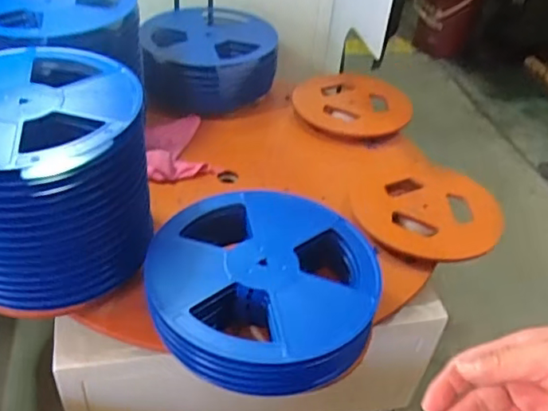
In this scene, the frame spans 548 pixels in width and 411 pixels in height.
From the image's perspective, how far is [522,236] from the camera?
1.935m

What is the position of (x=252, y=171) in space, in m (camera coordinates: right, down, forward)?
(-0.047, -0.073, 1.257)

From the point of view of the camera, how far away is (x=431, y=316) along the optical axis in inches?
41.89

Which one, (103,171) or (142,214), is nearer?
(103,171)

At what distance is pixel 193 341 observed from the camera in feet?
2.286

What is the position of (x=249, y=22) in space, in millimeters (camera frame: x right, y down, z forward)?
(-64, -461, 1485)

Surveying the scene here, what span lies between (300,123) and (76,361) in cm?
73.3

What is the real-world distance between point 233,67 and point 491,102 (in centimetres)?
175.2

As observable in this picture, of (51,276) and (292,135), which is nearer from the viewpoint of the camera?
(51,276)

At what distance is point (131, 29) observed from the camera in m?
1.109

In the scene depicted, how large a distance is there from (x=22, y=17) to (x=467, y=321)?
1.467 m

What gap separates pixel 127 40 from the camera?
1116mm

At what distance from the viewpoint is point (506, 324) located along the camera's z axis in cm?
182.0

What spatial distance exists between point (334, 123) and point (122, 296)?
703 millimetres

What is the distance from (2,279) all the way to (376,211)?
0.666 metres

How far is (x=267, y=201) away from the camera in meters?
0.913

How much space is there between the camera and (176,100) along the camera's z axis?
4.300 feet

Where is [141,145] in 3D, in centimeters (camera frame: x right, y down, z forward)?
(-19.6, -8.8, 84.4)

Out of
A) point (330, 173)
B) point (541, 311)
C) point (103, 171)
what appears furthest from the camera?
point (541, 311)

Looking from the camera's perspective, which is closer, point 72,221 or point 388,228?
point 72,221

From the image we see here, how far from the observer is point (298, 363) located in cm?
69.3

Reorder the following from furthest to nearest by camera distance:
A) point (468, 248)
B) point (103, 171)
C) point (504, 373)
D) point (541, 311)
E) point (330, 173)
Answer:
point (541, 311) → point (330, 173) → point (468, 248) → point (103, 171) → point (504, 373)

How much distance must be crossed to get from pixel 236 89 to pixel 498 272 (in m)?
1.053
